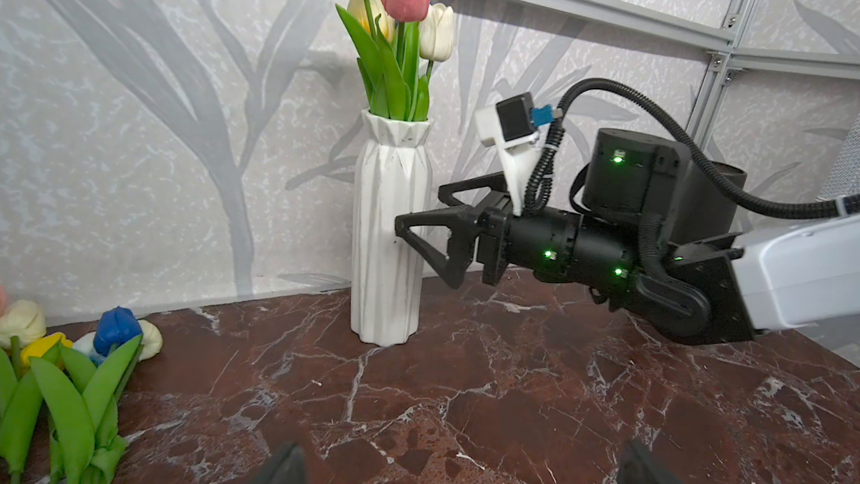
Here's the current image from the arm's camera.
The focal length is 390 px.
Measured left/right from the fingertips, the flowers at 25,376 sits 35cm left.
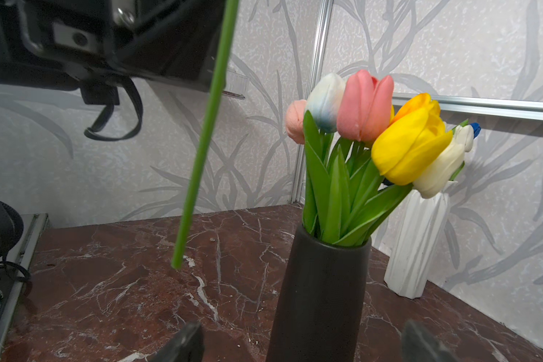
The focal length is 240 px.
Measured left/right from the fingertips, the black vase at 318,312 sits 2cm right.
